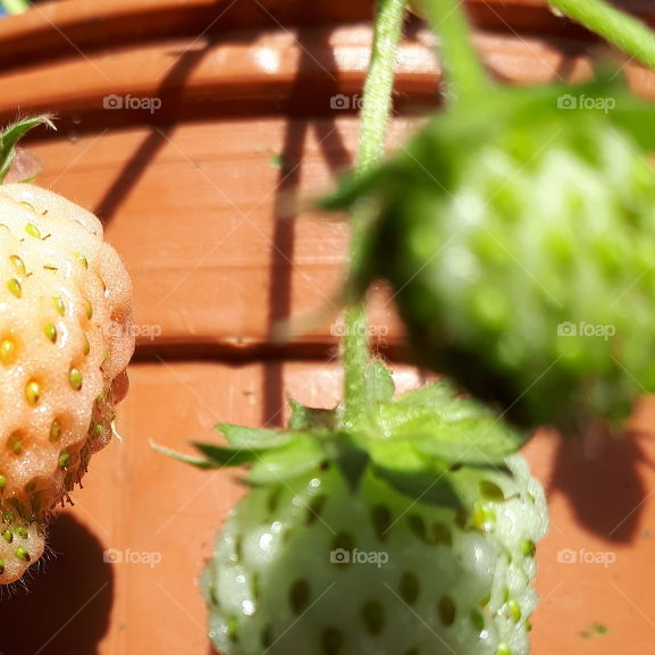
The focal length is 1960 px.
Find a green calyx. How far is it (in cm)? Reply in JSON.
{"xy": [380, 442], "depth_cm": 14.4}
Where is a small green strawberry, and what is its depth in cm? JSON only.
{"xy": [376, 581], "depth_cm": 14.2}
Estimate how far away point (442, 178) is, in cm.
11.1
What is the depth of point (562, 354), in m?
0.112
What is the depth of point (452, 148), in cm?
11.1
